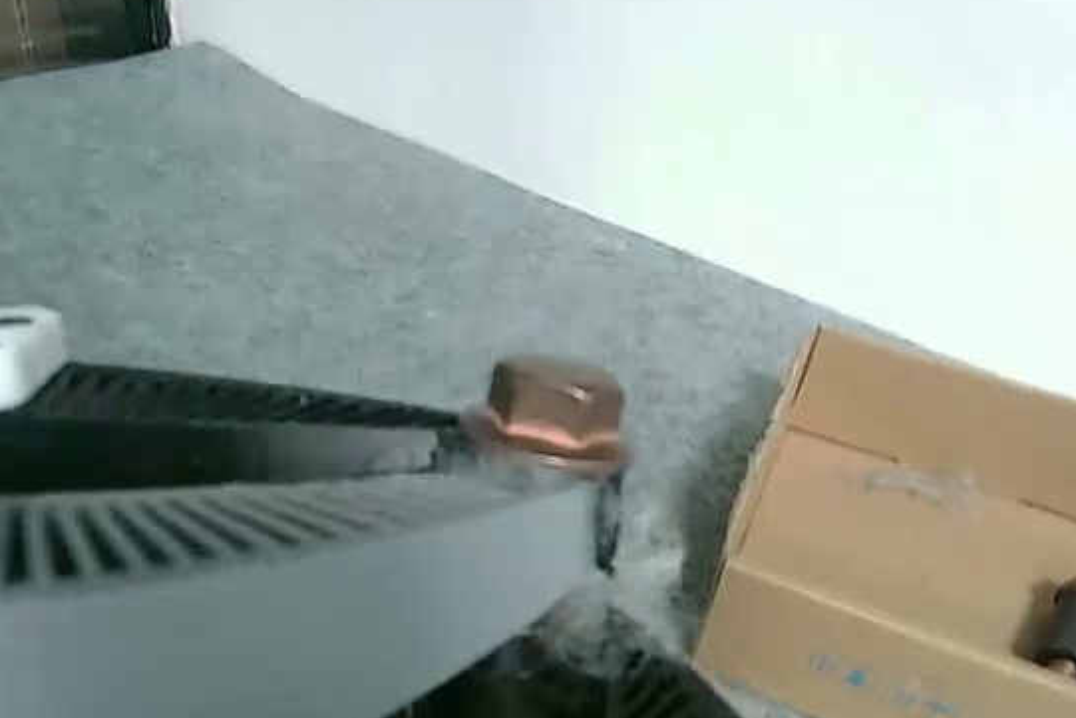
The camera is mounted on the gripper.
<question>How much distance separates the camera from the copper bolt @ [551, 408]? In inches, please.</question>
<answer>5 inches or so.</answer>
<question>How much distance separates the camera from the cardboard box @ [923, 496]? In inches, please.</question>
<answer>15 inches or so.</answer>
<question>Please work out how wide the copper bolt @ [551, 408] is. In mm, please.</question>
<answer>That'd be about 18 millimetres.</answer>
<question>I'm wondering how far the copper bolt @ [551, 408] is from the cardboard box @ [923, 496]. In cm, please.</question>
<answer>My estimate is 30 centimetres.</answer>
